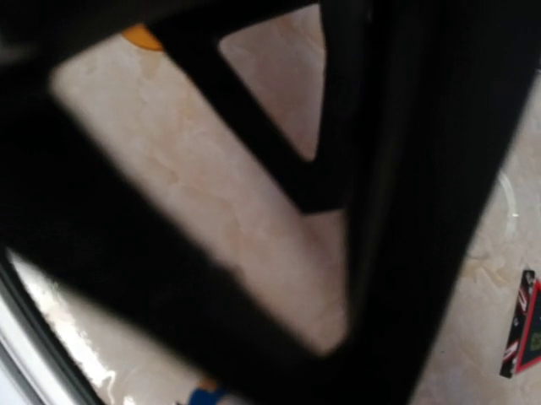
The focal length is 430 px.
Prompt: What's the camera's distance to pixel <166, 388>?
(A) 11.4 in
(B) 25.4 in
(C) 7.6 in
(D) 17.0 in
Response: (C)

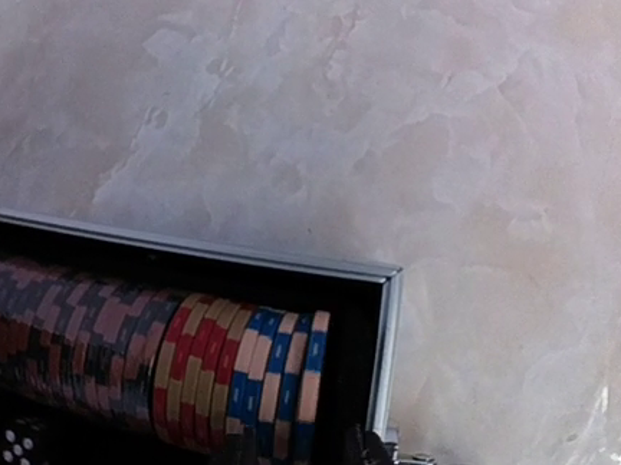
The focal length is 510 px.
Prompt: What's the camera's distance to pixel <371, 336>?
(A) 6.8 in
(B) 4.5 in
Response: (B)

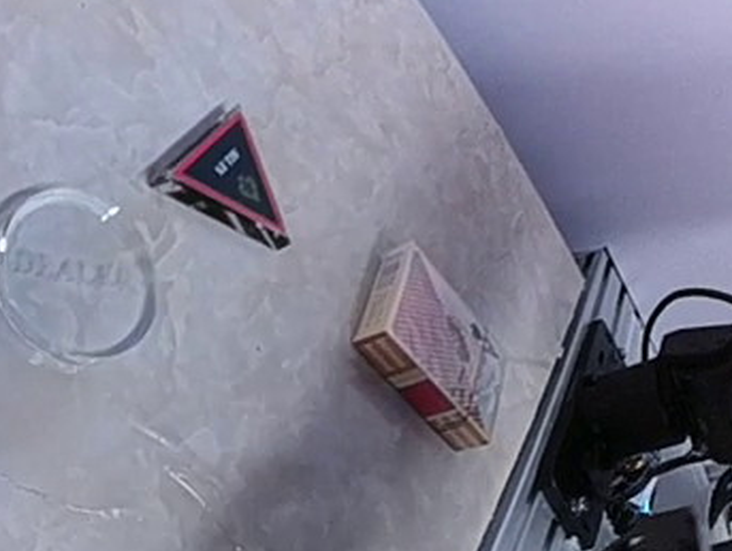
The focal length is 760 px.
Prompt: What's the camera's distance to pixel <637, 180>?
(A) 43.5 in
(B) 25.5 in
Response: (B)

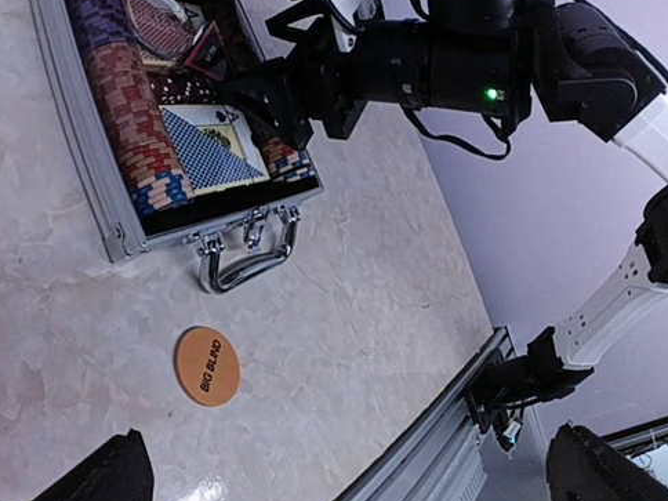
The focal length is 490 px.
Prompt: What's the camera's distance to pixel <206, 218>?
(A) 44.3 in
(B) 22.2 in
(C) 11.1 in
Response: (C)

